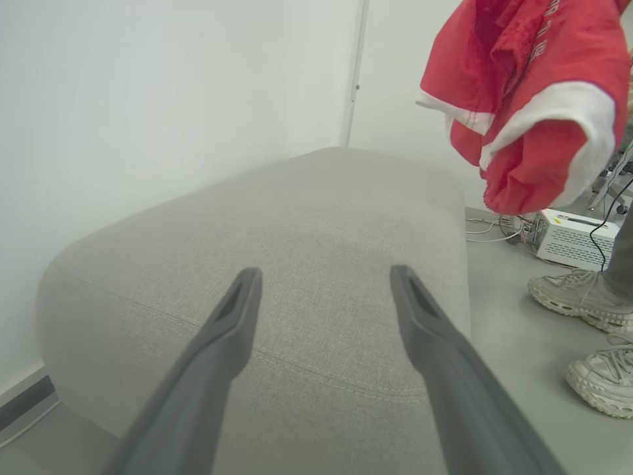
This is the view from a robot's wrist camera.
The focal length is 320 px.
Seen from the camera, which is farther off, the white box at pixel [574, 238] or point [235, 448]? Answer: Measured from the camera, the farther of the white box at pixel [574, 238] and point [235, 448] is the white box at pixel [574, 238].
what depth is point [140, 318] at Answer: Point [140, 318] has a depth from the camera of 35.5 cm.
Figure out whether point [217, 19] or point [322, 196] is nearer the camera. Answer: Of point [322, 196] and point [217, 19], the one in front from the camera's view is point [322, 196].
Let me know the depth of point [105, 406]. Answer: The depth of point [105, 406] is 41.4 cm.
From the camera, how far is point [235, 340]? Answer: In this image, the depth of point [235, 340] is roughly 8.2 cm.
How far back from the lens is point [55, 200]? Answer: From the lens, point [55, 200] is about 54.9 cm away.
